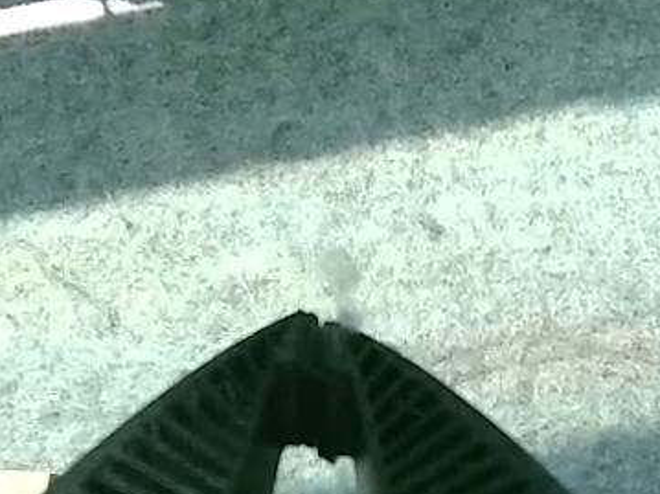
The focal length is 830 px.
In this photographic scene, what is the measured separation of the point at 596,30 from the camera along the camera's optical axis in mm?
248

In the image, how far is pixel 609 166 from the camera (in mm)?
229

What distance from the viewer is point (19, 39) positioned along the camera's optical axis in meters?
0.266

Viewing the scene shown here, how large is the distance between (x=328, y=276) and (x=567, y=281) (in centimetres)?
6.3

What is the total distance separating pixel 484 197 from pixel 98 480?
0.515 ft

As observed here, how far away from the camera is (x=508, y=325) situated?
214 millimetres

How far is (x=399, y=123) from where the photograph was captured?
0.241 metres

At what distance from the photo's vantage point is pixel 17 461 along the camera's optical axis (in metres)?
0.213

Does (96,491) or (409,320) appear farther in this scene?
(409,320)

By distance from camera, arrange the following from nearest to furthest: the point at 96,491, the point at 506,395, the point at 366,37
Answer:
the point at 96,491 < the point at 506,395 < the point at 366,37

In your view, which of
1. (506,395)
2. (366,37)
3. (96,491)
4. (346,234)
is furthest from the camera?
(366,37)

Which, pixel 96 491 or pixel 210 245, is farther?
pixel 210 245

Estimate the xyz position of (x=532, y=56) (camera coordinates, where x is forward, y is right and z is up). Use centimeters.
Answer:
(24.6, 6.2, 5.8)

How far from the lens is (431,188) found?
0.760 ft

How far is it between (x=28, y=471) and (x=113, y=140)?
9.3 centimetres

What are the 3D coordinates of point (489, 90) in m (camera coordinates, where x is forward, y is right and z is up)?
(0.243, 0.048, 0.047)

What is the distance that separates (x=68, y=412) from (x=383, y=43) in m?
0.138

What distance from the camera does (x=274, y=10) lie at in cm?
26.1

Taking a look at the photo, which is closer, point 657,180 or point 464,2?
point 657,180

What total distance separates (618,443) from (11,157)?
0.607ft

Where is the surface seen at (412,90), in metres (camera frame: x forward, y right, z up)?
(0.245, 0.025, 0.047)

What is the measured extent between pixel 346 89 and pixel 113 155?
0.071 m

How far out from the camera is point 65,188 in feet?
0.796
